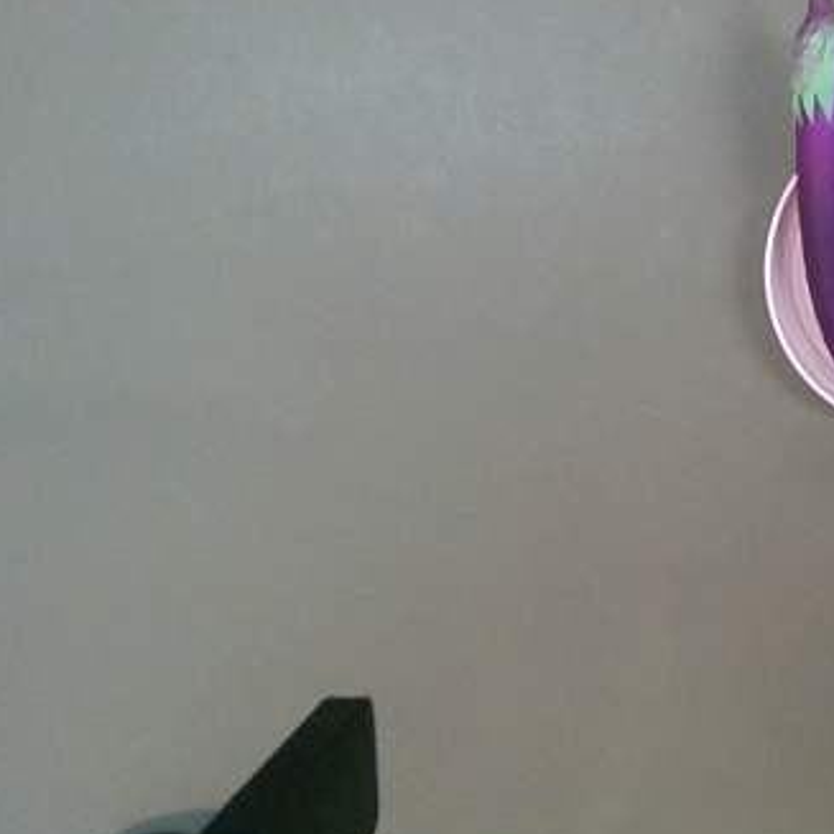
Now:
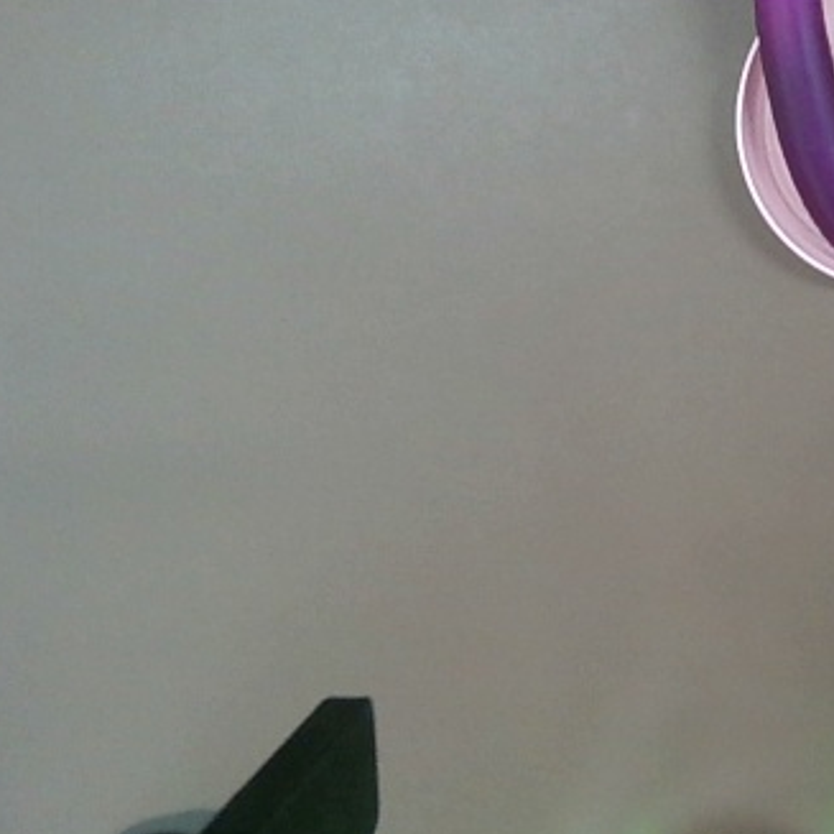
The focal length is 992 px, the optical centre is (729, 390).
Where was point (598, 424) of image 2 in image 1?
[596, 529]
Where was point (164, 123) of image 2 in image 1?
[197, 191]
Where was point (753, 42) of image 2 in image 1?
[791, 179]
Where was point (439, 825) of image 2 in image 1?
out of view
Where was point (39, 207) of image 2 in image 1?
[61, 259]
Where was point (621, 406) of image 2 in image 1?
[621, 514]
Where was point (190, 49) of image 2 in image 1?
[232, 123]
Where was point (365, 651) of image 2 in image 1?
hidden
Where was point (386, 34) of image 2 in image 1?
[428, 129]
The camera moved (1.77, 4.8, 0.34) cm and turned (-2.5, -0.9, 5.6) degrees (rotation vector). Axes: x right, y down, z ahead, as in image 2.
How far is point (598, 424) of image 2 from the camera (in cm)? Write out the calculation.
In image 1: (596, 529)
Lens distortion: small
With the camera's turn undone = (596, 529) rotated by (2.5, 0.9, -5.6) degrees = (624, 496)
Disparity in y = 496 - 424 = 72 px
Pixels from centre = 496 - 390 = 106 px
Depth = (focal length × move down - pixels from centre × move ahead) / disparity = (992 × 4.8 - 106 × 0.34) / 72 = (4761.6 - 36.04) / 72 = 4725.56 / 72 = 65.6 cm
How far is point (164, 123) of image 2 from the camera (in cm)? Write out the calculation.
In image 1: (197, 191)
Lens distortion: small
With the camera's turn undone = (197, 191) rotated by (2.5, 0.9, -5.6) degrees = (194, 200)
Disparity in y = 200 - 123 = 77 px
Pixels from centre = 200 - 390 = -190 px
Depth = (focal length × move down - pixels from centre × move ahead) / disparity = (992 × 4.8 - (-190) × 0.34) / 77 = (4761.6 - (-64.6)) / 77 = 4826.2 / 77 = 62.7 cm
